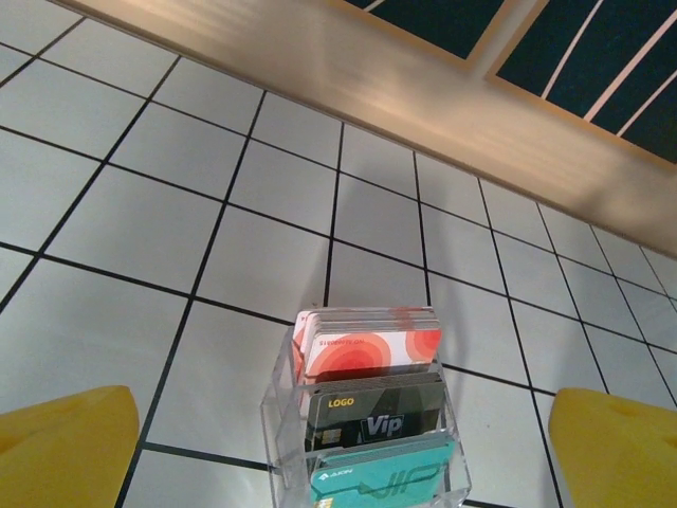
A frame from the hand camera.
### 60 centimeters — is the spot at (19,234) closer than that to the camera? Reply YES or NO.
YES

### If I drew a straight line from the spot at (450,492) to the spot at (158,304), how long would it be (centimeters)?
I get 22 centimeters.

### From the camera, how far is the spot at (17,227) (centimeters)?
Somewhere near 27 centimeters.

